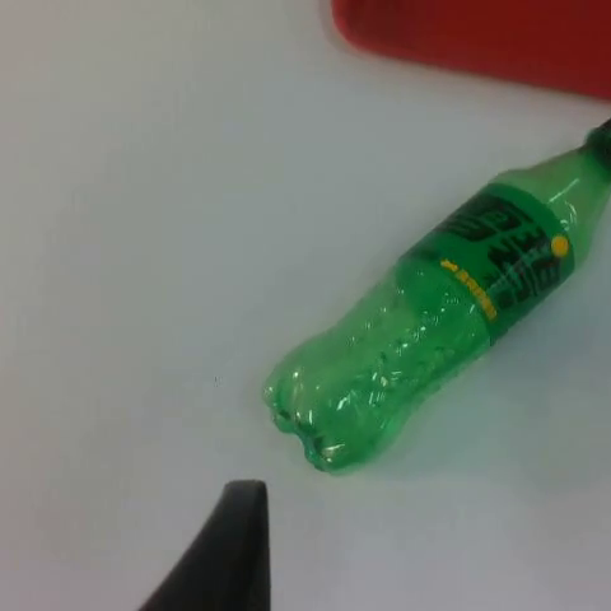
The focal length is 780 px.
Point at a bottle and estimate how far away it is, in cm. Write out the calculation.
Position in the image: (348, 388)
Endpoints: (426, 237), (506, 330)
Size in pixels = √((506 − 426)² + (330 − 237)²) = 123 px
Actual size ≈ 5.7 cm
Distance = focal length × actual size ÷ size in pixels = 780 × 5.7 ÷ 123 = 36.1 cm
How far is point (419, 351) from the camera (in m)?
0.348
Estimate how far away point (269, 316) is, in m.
0.413
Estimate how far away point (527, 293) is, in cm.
36.1
